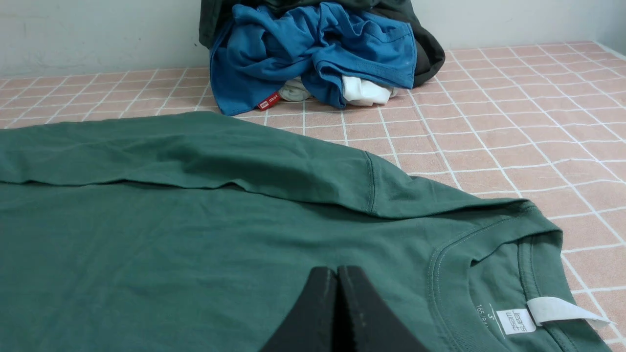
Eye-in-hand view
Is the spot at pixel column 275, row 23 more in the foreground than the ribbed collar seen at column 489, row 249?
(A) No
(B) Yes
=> (A) No
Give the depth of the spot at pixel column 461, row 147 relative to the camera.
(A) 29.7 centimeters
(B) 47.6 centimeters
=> (B) 47.6 centimeters
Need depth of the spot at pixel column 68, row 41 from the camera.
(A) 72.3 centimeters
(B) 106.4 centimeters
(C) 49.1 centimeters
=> (A) 72.3 centimeters
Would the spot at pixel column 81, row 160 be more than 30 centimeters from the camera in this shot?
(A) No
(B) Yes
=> (B) Yes
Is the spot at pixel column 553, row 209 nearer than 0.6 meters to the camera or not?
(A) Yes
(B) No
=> (A) Yes
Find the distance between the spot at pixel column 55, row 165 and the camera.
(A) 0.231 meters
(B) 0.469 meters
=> (B) 0.469 meters
